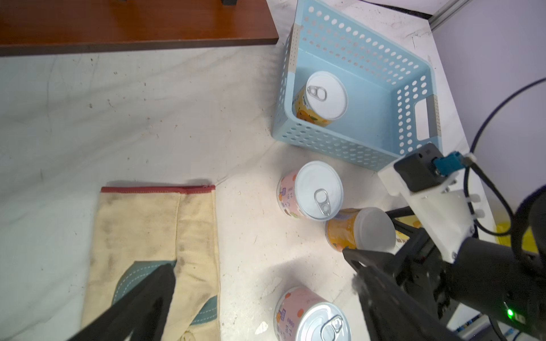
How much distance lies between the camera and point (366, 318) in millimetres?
91

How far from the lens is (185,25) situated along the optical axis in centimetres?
29.3

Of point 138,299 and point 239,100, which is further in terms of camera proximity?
point 239,100

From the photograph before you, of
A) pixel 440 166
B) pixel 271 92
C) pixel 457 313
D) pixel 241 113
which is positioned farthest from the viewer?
pixel 457 313

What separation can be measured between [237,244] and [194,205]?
7.8 cm

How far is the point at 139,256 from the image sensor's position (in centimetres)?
21.8

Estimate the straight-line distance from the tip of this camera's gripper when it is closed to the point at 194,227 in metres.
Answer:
0.173

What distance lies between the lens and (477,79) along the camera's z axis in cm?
55.0

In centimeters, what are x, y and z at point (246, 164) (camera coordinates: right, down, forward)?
(-3.4, -0.5, 29.4)

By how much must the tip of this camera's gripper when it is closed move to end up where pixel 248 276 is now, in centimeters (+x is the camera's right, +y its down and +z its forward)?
(-2.8, 8.8, 16.7)

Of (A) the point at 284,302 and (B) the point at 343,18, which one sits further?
(B) the point at 343,18

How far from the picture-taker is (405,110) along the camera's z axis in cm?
40.2

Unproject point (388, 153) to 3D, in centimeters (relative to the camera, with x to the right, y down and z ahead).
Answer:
(18.3, -2.0, 29.2)

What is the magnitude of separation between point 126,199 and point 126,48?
198mm

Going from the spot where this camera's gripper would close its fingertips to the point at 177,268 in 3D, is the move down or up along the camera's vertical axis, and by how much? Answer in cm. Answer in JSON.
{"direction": "down", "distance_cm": 5.8}

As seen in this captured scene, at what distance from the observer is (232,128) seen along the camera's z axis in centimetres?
30.0

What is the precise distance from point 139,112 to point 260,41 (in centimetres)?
22.9

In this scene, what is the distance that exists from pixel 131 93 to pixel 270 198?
238mm

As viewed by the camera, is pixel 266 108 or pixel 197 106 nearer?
pixel 197 106

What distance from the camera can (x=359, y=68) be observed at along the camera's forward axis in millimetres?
402

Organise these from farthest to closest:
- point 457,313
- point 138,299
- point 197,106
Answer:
point 457,313
point 197,106
point 138,299

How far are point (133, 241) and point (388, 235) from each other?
1.057ft

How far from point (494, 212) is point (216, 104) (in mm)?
745

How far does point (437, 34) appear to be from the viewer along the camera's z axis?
0.621 metres

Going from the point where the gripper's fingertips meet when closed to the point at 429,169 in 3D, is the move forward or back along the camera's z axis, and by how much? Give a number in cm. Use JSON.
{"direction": "forward", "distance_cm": 7.6}

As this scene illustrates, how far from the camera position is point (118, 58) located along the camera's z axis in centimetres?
26.5

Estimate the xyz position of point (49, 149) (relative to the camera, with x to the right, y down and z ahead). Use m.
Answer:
(-0.252, -0.021, 0.220)
